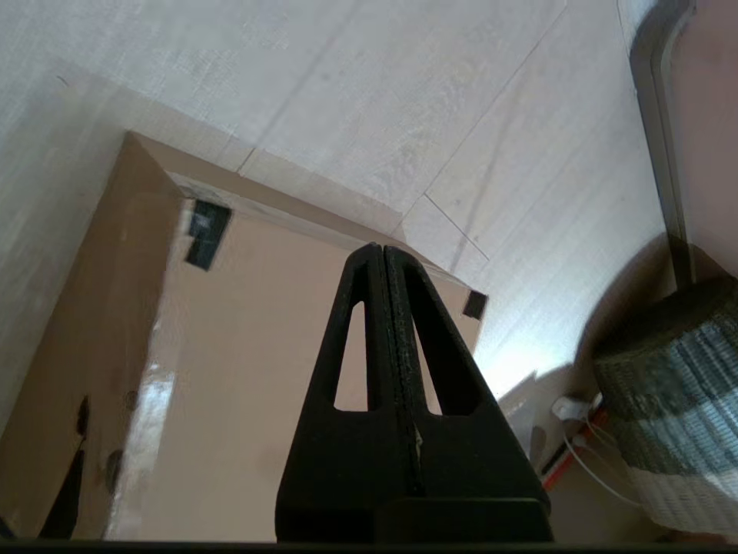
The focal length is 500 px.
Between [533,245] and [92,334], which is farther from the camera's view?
[533,245]

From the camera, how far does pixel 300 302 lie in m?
0.34

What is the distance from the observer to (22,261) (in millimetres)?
345

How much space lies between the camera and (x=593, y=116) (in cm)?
68.5

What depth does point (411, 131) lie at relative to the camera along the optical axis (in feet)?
1.64

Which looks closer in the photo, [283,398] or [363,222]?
[283,398]

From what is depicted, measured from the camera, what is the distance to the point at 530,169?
659mm

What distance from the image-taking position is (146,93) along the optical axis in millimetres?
340

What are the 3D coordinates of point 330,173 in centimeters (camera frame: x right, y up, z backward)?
(-3.6, 9.7, -46.7)

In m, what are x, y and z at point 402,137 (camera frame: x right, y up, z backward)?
(0.032, 0.138, -0.497)

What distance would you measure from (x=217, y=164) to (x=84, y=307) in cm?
14.9

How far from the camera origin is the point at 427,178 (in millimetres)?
548

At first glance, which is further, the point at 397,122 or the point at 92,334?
the point at 397,122

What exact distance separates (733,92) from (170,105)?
25.46 inches

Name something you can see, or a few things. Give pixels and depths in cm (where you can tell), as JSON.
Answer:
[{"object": "ribbed round bin", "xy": [715, 416]}, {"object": "shoebox", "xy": [246, 399], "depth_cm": 33.5}]

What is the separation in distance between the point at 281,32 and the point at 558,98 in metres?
0.38

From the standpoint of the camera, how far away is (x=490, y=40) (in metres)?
0.50

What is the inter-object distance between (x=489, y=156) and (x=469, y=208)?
6.5cm
